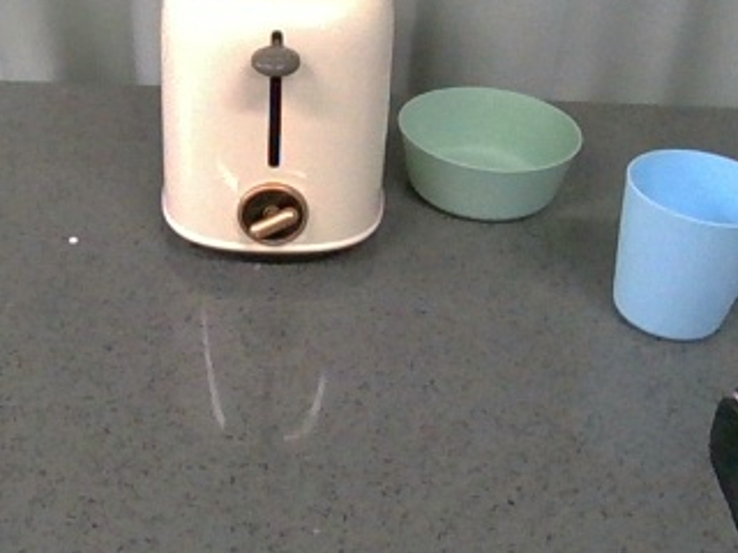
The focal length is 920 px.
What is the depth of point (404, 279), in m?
0.544
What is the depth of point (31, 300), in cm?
52.0
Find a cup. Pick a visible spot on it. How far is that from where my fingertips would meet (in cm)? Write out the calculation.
Where the fingertips would meet: at (338, 411), depth: about 10.2 cm
Cup: at (690, 275), depth: about 47.3 cm
Forward = object depth - fingertip depth = 47.3 - 10.2 = 37.1 cm
Right of the fingertips: about 21.4 cm
Down from the fingertips: about 0.8 cm
Total distance = sqrt(forward^2 + right^2 + down^2) = sqrt(37.1^2 + 21.4^2 + 0.8^2) = 42.8 cm
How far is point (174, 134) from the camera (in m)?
0.517
